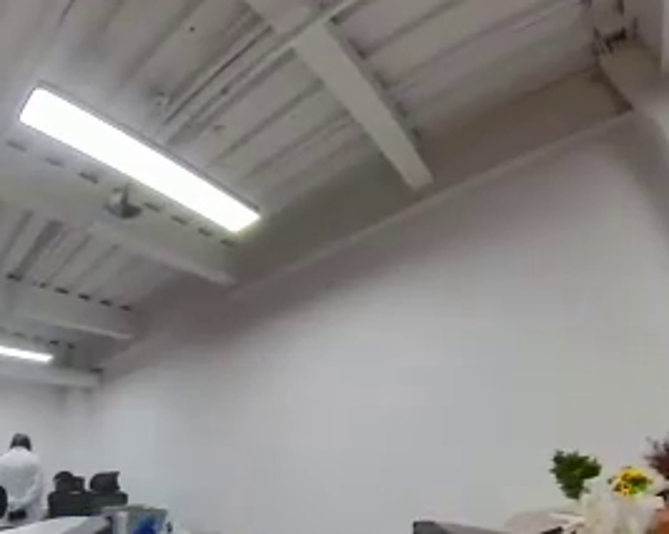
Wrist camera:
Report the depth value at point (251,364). 286.8 cm
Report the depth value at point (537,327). 198.6 cm
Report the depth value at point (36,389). 379.7 cm
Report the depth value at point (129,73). 169.1 cm
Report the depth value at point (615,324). 178.9 cm
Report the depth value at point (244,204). 189.5 cm
